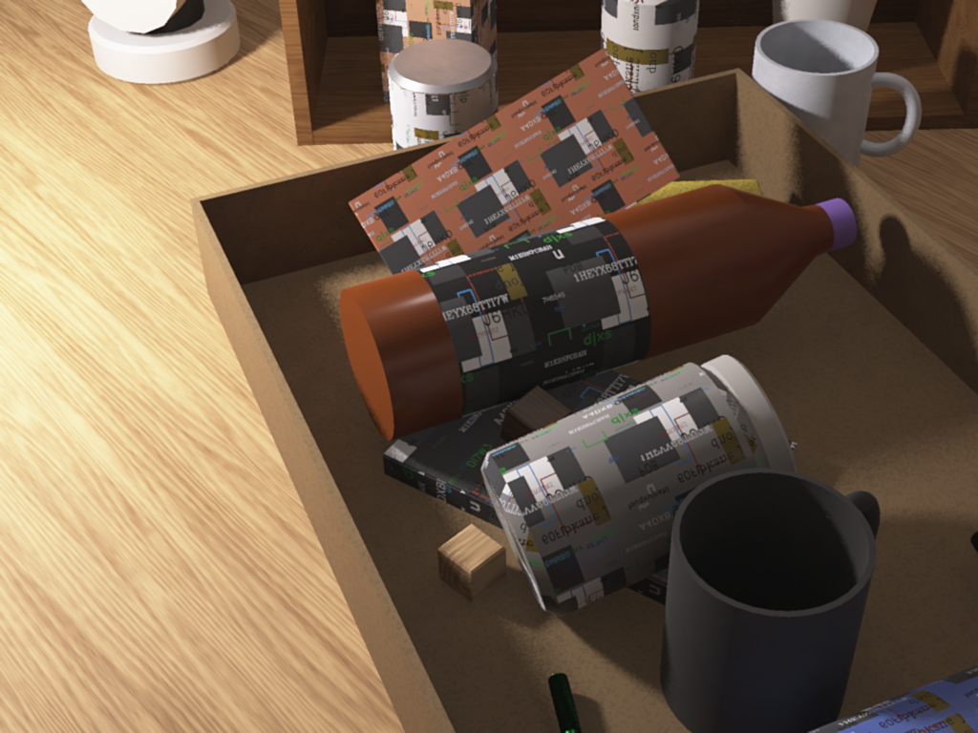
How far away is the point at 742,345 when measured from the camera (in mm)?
870

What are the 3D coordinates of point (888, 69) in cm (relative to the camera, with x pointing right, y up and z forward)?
(32.1, 23.9, 111.7)

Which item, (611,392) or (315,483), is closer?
(315,483)

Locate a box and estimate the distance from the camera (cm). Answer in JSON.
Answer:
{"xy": [521, 172], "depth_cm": 85.1}

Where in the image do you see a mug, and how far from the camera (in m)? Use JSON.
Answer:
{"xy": [772, 567], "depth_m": 0.682}

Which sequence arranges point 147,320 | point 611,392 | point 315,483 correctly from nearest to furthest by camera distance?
1. point 315,483
2. point 611,392
3. point 147,320

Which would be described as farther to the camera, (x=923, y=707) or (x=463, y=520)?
(x=463, y=520)

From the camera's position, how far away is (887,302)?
89.2 centimetres

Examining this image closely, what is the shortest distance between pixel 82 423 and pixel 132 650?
182 millimetres

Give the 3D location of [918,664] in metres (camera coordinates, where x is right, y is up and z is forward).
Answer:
(0.210, -0.146, 0.680)

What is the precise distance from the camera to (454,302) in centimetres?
74.8

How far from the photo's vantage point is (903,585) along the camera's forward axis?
0.719 meters

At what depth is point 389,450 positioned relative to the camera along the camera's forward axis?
784mm

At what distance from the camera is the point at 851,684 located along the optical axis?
0.672 metres

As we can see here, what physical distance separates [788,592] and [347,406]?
0.290m

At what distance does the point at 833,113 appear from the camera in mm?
962

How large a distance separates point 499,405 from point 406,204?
147 millimetres

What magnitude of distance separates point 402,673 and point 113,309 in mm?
403

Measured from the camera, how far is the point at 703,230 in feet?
2.588
